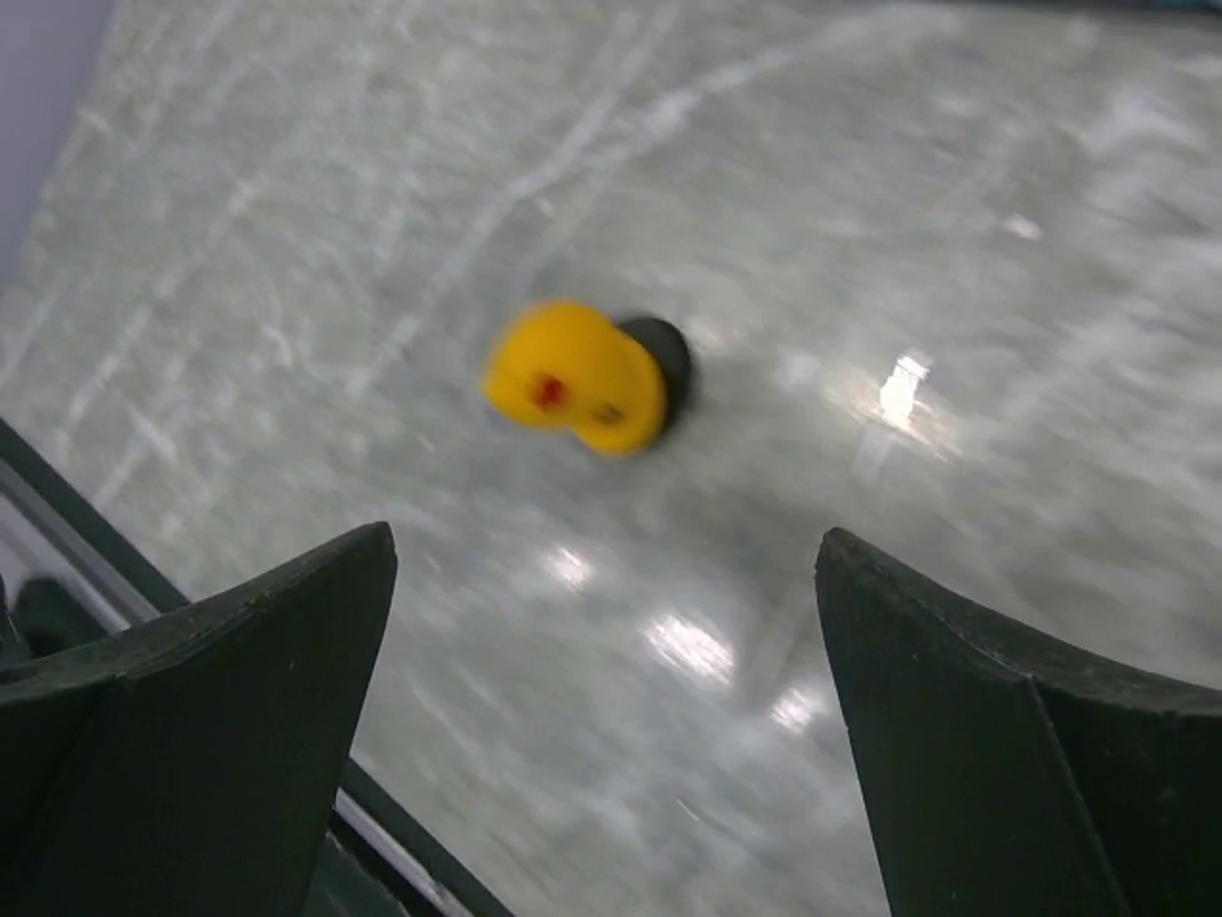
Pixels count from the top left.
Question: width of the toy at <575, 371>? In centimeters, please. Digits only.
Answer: 3.3

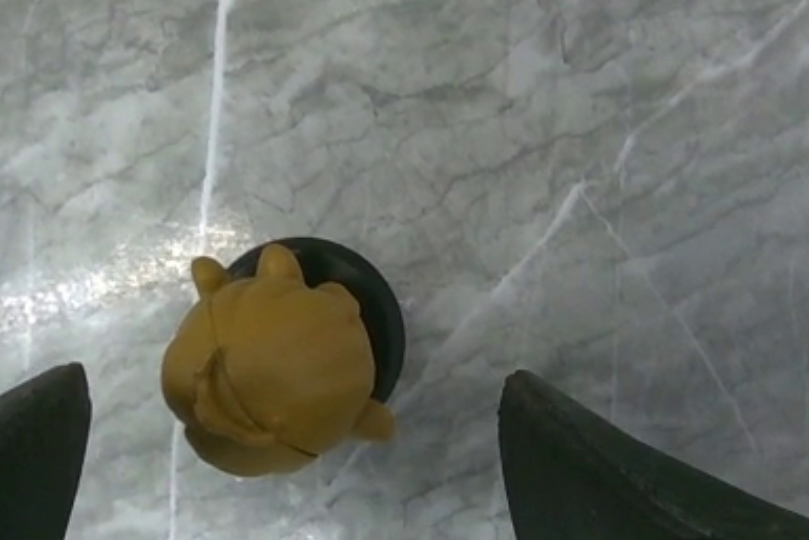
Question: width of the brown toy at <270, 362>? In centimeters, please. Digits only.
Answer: 3.9

